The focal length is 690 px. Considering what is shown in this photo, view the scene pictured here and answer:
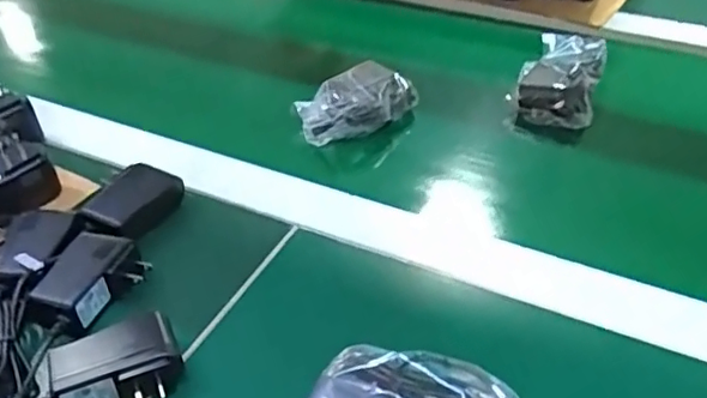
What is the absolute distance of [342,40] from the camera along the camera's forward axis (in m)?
0.96

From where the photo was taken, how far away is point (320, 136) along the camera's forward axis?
0.62 metres

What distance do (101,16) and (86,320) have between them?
65.7 cm

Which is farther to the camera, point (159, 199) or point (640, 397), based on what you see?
point (159, 199)

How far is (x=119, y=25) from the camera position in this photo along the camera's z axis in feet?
3.43

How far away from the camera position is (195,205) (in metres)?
0.55

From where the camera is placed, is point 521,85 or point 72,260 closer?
point 72,260

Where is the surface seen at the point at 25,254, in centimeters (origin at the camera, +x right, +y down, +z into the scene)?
(-22.0, 3.7, 46.3)

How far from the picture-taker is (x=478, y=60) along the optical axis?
84.7cm

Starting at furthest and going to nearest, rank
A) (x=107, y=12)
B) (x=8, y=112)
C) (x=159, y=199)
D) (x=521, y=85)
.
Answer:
(x=107, y=12) > (x=521, y=85) > (x=8, y=112) > (x=159, y=199)

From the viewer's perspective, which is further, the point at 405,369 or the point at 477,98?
the point at 477,98

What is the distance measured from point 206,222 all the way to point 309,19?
1.719 feet

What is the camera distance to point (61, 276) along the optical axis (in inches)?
18.03

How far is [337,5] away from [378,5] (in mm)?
69

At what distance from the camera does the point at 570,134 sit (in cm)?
65.0

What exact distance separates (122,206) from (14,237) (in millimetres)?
75

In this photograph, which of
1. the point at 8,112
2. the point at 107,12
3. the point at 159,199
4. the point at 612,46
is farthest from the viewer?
the point at 107,12

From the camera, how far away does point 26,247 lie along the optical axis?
1.544 ft

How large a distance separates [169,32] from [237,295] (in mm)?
658

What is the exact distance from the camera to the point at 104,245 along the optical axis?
1.558 feet

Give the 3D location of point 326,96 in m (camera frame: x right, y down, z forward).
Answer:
(-0.025, -0.095, 0.639)

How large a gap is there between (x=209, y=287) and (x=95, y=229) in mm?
93

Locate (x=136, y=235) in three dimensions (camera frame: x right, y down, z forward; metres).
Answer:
(-0.163, 0.027, 0.517)
